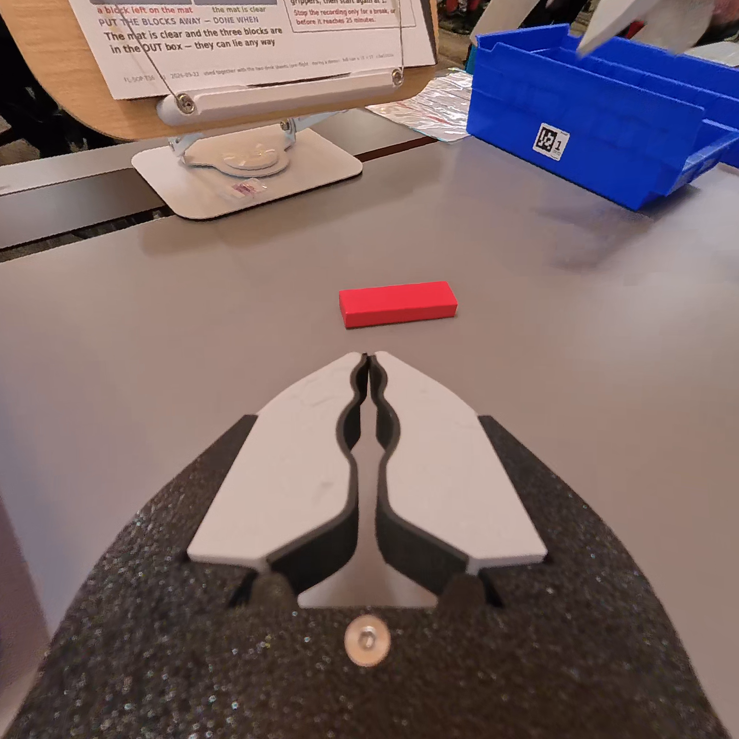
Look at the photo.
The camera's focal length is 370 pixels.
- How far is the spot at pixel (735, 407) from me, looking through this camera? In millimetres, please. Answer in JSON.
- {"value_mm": 267}
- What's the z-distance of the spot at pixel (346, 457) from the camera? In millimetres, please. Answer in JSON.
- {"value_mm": 82}
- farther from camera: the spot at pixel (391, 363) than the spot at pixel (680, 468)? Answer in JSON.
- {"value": false}
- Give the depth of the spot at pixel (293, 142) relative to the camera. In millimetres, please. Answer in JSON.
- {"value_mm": 475}
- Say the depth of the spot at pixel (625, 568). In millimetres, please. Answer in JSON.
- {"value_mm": 60}
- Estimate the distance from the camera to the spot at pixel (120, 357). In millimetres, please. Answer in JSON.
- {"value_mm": 257}
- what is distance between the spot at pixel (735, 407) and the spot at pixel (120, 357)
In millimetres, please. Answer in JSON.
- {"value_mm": 438}
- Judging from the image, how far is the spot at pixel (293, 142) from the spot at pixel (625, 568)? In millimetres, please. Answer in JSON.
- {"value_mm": 538}
